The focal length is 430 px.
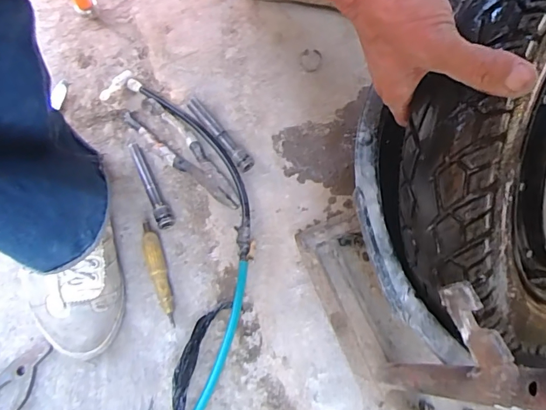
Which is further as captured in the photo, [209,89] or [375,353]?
[209,89]

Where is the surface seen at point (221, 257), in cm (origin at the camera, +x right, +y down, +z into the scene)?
(-6.7, 6.7, 54.4)

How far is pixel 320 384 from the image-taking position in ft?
1.631

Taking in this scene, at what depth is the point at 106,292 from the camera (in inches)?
19.04

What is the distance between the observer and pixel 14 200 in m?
0.240

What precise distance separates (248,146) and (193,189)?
0.096 m

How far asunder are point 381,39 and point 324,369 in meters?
0.368

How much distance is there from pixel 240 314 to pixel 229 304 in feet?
0.056

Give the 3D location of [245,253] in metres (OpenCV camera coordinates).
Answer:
(-0.035, 0.061, 0.531)

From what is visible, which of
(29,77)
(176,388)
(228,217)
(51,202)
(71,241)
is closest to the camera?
(29,77)

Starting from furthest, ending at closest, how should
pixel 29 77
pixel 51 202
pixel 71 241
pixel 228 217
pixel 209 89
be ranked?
1. pixel 209 89
2. pixel 228 217
3. pixel 71 241
4. pixel 51 202
5. pixel 29 77

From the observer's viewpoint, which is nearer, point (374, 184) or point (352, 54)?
point (374, 184)

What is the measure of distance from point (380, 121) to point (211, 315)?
0.964 ft

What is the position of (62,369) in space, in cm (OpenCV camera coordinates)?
(-24.7, 19.3, 48.4)

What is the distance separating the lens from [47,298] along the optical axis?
479 millimetres

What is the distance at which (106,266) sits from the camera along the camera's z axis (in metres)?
0.487

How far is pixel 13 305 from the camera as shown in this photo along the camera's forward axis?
0.498 m

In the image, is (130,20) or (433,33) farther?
(130,20)

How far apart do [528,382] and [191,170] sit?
43.0 cm

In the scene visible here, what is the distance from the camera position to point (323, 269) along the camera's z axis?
53.1 centimetres

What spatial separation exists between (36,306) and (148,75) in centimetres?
35.8

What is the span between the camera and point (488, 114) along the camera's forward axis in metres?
0.293

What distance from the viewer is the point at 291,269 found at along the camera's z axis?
53.6cm
